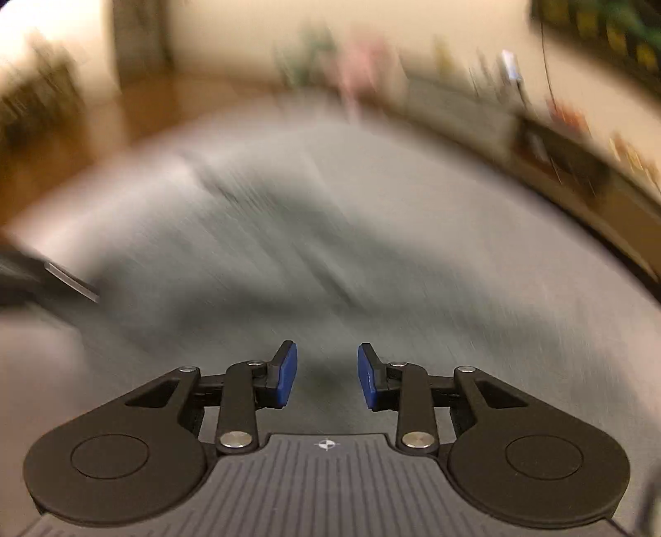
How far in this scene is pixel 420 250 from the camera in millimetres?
424

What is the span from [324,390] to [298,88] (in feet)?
7.469

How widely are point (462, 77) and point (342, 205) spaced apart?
1.556m

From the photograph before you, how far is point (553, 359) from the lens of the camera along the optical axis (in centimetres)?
30.0

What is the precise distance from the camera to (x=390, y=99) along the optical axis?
181.3 centimetres

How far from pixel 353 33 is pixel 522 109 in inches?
50.36

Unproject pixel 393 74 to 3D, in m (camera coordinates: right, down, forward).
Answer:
(0.418, -1.364, 1.676)

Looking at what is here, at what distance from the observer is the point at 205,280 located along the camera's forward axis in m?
0.361

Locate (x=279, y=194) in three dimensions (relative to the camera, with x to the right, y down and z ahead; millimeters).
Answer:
(-84, -142, 493)

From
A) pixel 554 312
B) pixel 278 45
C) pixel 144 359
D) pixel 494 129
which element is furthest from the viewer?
pixel 278 45

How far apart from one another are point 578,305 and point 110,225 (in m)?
0.774

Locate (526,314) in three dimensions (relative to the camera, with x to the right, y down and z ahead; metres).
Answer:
(0.263, 0.046, 0.347)

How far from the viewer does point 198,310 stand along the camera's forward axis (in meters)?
0.331

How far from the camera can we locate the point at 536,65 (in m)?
0.995

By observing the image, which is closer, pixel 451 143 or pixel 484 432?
pixel 484 432

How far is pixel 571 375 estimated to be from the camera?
28.4 centimetres

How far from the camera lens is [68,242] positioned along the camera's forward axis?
38.9cm

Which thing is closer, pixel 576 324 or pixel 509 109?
pixel 576 324

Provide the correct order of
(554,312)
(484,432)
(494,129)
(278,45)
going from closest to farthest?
(484,432), (554,312), (494,129), (278,45)

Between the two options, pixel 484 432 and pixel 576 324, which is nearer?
pixel 484 432

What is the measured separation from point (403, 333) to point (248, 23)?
130.28 inches

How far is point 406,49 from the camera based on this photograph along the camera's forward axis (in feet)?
4.889

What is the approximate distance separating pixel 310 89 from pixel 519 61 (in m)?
1.467
